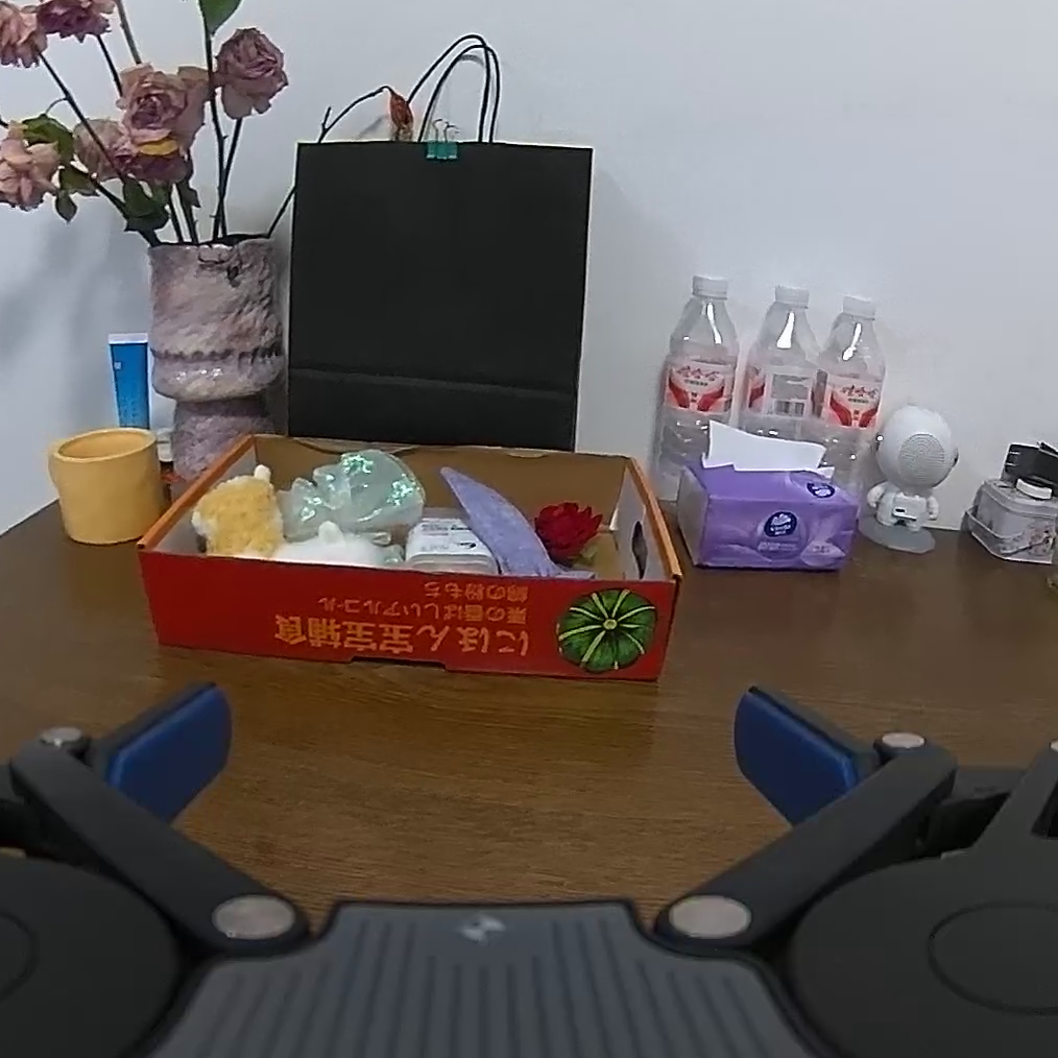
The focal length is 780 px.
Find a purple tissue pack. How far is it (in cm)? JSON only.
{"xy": [769, 520], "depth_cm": 59.4}
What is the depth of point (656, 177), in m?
0.664
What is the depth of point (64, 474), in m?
0.582
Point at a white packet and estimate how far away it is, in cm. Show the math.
Pixel: (449, 544)
Opposite edges: (406, 542), (485, 546)
Size in the image = √((485 − 406)² + (546 − 542)²) = 79 px
Physical size ≈ 5.5 cm
Distance = focal length × physical size ÷ size in the image = 780 × 5.5 ÷ 79 = 54.3 cm
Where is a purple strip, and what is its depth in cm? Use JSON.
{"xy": [496, 526], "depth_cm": 53.9}
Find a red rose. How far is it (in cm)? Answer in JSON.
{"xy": [568, 529], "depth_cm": 59.9}
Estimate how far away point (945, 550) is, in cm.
66.6
